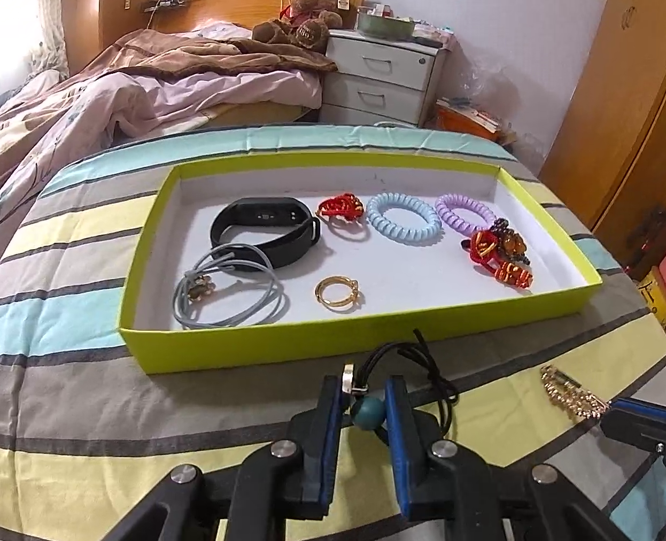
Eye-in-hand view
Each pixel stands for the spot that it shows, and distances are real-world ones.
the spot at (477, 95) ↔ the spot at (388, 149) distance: 1283 mm.
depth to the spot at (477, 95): 1247 mm.
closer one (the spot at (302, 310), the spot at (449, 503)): The spot at (449, 503).
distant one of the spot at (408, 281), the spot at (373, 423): The spot at (408, 281).
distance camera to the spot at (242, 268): 182 mm.
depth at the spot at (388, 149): 331 mm.
